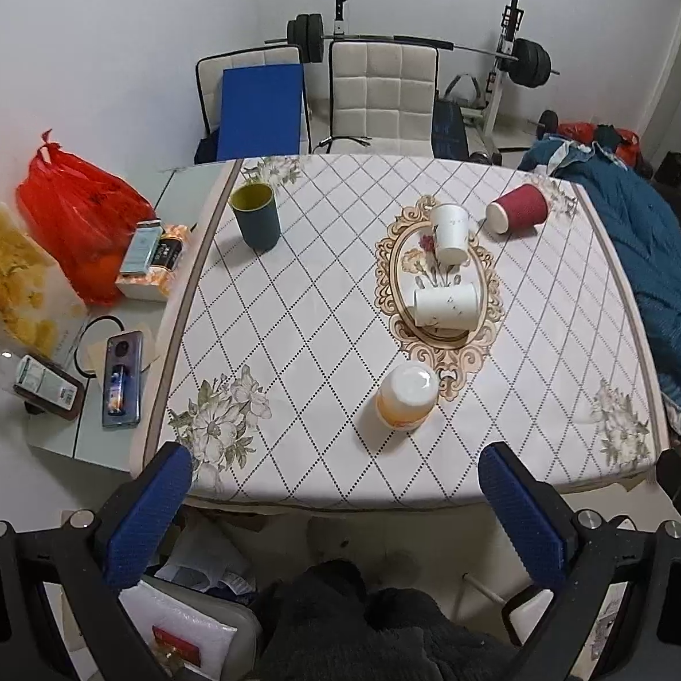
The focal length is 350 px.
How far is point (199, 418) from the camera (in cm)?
46.4
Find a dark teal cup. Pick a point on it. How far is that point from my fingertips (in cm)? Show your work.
Where the fingertips would meet: at (332, 432), depth: about 13.1 cm
Dark teal cup: at (255, 215), depth: about 51.0 cm
Ahead = object depth - fingertip depth = 51.0 - 13.1 = 37.9 cm
Right of the fingertips: about -12.0 cm
Down from the fingertips: about -22.9 cm
Distance = sqrt(ahead^2 + right^2 + down^2) = sqrt(37.9^2 + (-12.0)^2 + (-22.9)^2) = 45.9 cm
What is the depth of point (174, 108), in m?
0.896
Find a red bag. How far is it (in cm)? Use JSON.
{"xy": [73, 204], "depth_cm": 44.6}
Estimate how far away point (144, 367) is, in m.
0.502
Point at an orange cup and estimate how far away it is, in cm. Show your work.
Location: (407, 398)
Edge pixels: (383, 381), (431, 411)
Apparent span = sqrt((431 - 383)^2 + (411 - 381)^2) = 57 px
Actual span: about 6.6 cm
Distance from the camera = focal length * actual span / apparent span = 350 * 6.6 / 57 = 40.5 cm
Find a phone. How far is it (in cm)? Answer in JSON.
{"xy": [123, 379], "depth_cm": 47.8}
